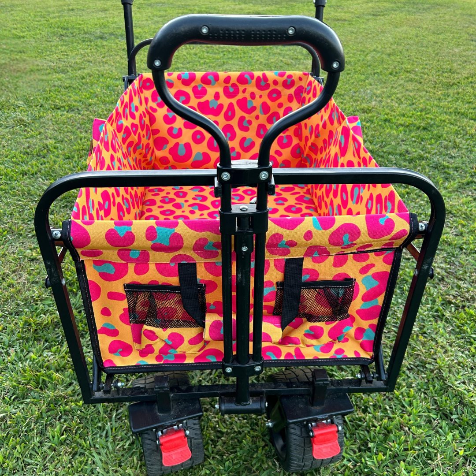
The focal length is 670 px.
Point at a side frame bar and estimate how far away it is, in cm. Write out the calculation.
Pixel: (208, 181)
Opposite edges: (42, 253), (436, 241)
Size in the image = √((436 − 42)² + (253 − 241)²) = 394 px
Real size ≈ 51.7 cm
Depth = focal length × real size / size in the image = 670 × 51.7 / 394 = 87.9 cm
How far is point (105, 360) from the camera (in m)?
1.05
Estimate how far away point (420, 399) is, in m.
1.33
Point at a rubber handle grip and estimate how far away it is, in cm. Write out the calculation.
Pixel: (245, 36)
Opposite edges: (155, 35), (338, 39)
Size in the image = √((338 − 155)² + (39 − 35)²) = 183 px
Real size ≈ 20.6 cm
Depth = focal length × real size / size in the image = 670 × 20.6 / 183 = 75.4 cm
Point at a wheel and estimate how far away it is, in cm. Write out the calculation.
Pixel: (299, 433)
Opposite edges: (287, 370), (305, 470)
Size in the image = √((305 − 287)² + (470 − 370)²) = 102 px
Real size ≈ 17.1 cm
Depth = focal length × real size / size in the image = 670 × 17.1 / 102 = 112.3 cm
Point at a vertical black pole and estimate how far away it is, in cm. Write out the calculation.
Pixel: (258, 276)
Opposite edges: (255, 360), (262, 183)
Size in the image = √((262 − 255)² + (360 − 183)²) = 177 px
Real size ≈ 23.8 cm
Depth = focal length × real size / size in the image = 670 × 23.8 / 177 = 90.1 cm
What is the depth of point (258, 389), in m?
1.08
